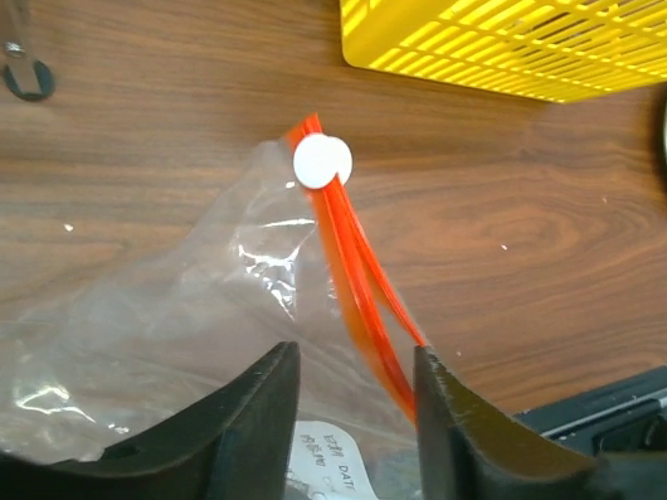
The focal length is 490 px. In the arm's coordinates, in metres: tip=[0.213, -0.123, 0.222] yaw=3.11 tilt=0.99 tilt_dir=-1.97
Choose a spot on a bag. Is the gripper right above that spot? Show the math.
Bag: pixel (93, 365)
Spot straight below the gripper: (213, 322)
Gap right in the picture ≈ -0.069 m
Gap up in the picture ≈ -0.025 m
Picture right, in the arm's axes = (cos(yaw), sin(yaw)) = (cos(3.11), sin(3.11)) = (-1.000, 0.032)
Picture up, in the arm's axes = (-sin(yaw), cos(yaw)) = (-0.032, -1.000)
Move = gap right × picture right + gap up × picture up = -0.069 × (-1.000, 0.032) + (-0.025) × (-0.032, -1.000) = (0.070, 0.023) m
New position = tip + move = (0.213, -0.123) + (0.070, 0.023) = (0.283, -0.100) m
Distance to move = √(0.070² + 0.023²) = 0.074 m
Lined up (within 0.02 m)? 0.074 ≥ 0.02, so no
